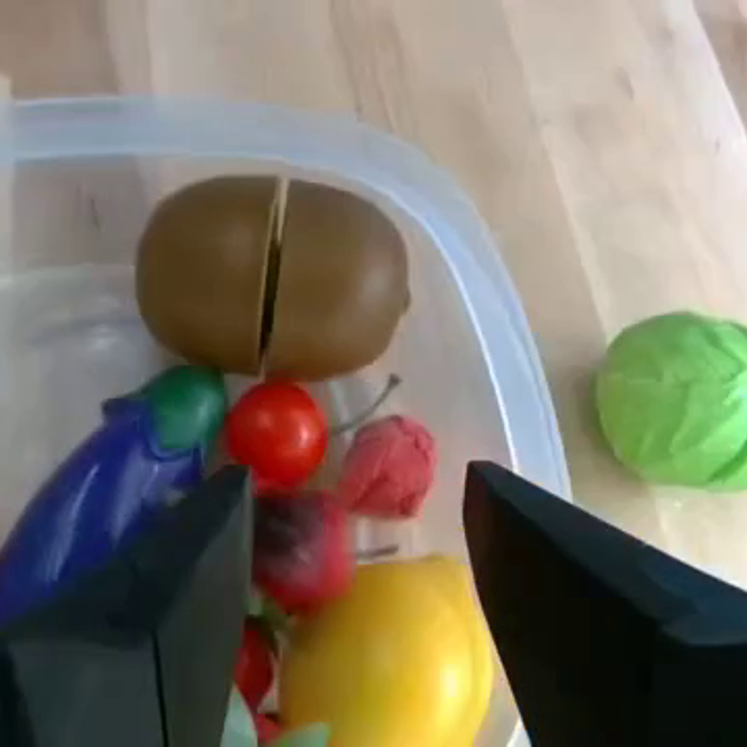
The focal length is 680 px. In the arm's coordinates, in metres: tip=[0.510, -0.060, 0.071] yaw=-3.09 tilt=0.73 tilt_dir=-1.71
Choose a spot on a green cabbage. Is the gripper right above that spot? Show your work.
Green cabbage: at (698, 399)
Where the gripper would land: (327, 523)
Gap right in the picture ≈ 0.098 m
Gap up in the picture ≈ 0.034 m
Picture right, in the arm's axes = (cos(yaw), sin(yaw)) = (cos(-3.09), sin(-3.09)) = (-0.999, -0.052)
Picture up, in the arm's axes = (-sin(yaw), cos(yaw)) = (0.052, -0.999)
Move = gap right · picture right + gap up · picture up = 0.098 · (-0.999, -0.052) + 0.034 · (0.052, -0.999) = (-0.096, -0.039) m
New position = tip + move = (0.510, -0.060) + (-0.096, -0.039) = (0.414, -0.099) m
Length of the move = √((-0.096)² + (-0.039)²) = 0.104 m
Lined up (within 0.02 m)? 0.104 ≥ 0.02, so no
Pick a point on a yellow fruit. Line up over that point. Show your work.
Yellow fruit: at (393, 652)
Where the gripper would land: (327, 523)
Gap right in the picture ≈ 0.012 m
Gap up in the picture ≈ -0.026 m
Picture right, in the arm's axes = (cos(yaw), sin(yaw)) = (cos(-3.09), sin(-3.09)) = (-0.999, -0.052)
Picture up, in the arm's axes = (-sin(yaw), cos(yaw)) = (0.052, -0.999)
Move = gap right · picture right + gap up · picture up = 0.012 · (-0.999, -0.052) + (-0.026) · (0.052, -0.999) = (-0.013, 0.025) m
New position = tip + move = (0.510, -0.060) + (-0.013, 0.025) = (0.497, -0.035) m
Length of the move = √((-0.013)² + 0.025²) = 0.028 m
Lined up before the move (within 0.02 m)? 0.028 ≥ 0.02, so no
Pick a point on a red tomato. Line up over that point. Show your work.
Red tomato: at (274, 428)
Where the gripper would land: (327, 523)
Gap right in the picture ≈ -0.011 m
Gap up in the picture ≈ 0.021 m
Picture right, in the arm's axes = (cos(yaw), sin(yaw)) = (cos(-3.09), sin(-3.09)) = (-0.999, -0.052)
Picture up, in the arm's axes = (-sin(yaw), cos(yaw)) = (0.052, -0.999)
Move = gap right · picture right + gap up · picture up = -0.011 · (-0.999, -0.052) + 0.021 · (0.052, -0.999) = (0.012, -0.020) m
New position = tip + move = (0.510, -0.060) + (0.012, -0.020) = (0.522, -0.080) m
Length of the move = √(0.012² + (-0.020)²) = 0.023 m
Lined up before the move (within 0.02 m)? 0.023 ≥ 0.02, so no
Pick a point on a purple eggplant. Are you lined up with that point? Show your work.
Purple eggplant: at (102, 515)
Where the gripper would land: (327, 523)
Gap right in the picture ≈ -0.045 m
Gap up in the picture ≈ -0.001 m
Picture right, in the arm's axes = (cos(yaw), sin(yaw)) = (cos(-3.09), sin(-3.09)) = (-0.999, -0.052)
Picture up, in the arm's axes = (-sin(yaw), cos(yaw)) = (0.052, -0.999)
Move = gap right · picture right + gap up · picture up = -0.045 · (-0.999, -0.052) + (-0.001) · (0.052, -0.999) = (0.045, 0.003) m
New position = tip + move = (0.510, -0.060) + (0.045, 0.003) = (0.555, -0.057) m
Length of the move = √(0.045² + 0.003²) = 0.045 m
Lined up (within 0.02 m)? 0.045 ≥ 0.02, so no
